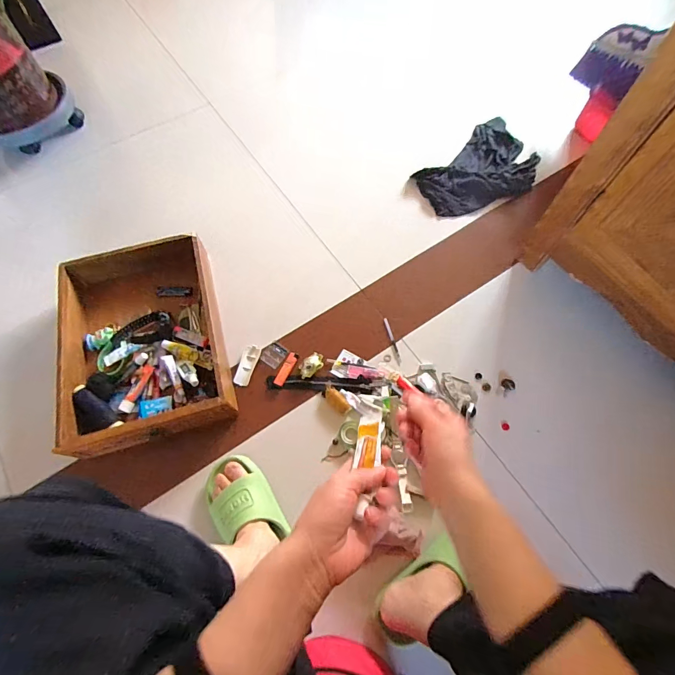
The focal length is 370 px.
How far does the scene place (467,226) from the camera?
92.6 centimetres

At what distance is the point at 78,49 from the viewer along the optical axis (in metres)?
1.10

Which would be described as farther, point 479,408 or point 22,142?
point 22,142

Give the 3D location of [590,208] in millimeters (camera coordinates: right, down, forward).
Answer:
(447, -227, 662)

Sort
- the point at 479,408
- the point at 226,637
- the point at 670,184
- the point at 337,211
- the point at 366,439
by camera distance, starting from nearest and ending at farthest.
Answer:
the point at 226,637, the point at 366,439, the point at 670,184, the point at 479,408, the point at 337,211

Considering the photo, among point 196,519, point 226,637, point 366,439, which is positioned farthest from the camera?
point 196,519

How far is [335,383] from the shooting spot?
768 millimetres

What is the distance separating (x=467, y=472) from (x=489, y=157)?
938mm

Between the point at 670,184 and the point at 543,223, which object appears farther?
the point at 543,223

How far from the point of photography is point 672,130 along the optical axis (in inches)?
20.35

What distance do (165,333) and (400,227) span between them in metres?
0.61

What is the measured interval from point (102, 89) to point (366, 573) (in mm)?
1462

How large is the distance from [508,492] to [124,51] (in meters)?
1.61

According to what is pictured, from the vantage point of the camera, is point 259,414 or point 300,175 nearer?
point 259,414

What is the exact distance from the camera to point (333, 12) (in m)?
1.39

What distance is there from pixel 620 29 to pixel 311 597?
4.172 ft

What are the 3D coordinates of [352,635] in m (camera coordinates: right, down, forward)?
(0.024, 0.476, 0.600)

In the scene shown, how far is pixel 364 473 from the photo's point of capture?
0.37 metres

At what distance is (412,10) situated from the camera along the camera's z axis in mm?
1294

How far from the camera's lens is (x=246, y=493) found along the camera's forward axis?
641 millimetres

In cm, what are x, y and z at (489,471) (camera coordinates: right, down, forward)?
(28.7, 25.3, 70.9)

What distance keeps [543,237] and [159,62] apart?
4.211 ft

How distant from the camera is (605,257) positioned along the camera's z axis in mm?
683
